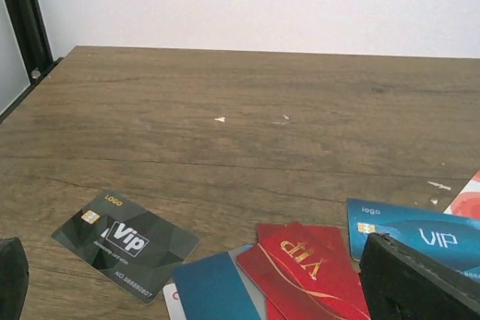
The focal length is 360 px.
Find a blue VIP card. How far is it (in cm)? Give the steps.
Position in the image: (222, 302)
Edge pixels: (185, 314), (262, 294)
Apparent size = sqrt((262 - 185)**2 + (314 - 294)**2) = 80 px
Real size ~ 4.4 cm
Distance from the camera = focal length * real size / apparent size = 360 * 4.4 / 80 = 19.8 cm
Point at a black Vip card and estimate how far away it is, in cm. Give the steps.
Position in the image: (125, 240)
Edge pixels: (101, 272), (145, 210)
Apparent size = sqrt((145 - 101)**2 + (272 - 210)**2) = 76 px
Real size ~ 5.2 cm
Distance from the camera = focal length * real size / apparent size = 360 * 5.2 / 76 = 24.6 cm
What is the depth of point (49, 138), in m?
0.331
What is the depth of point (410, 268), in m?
0.074
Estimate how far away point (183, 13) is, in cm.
46.2
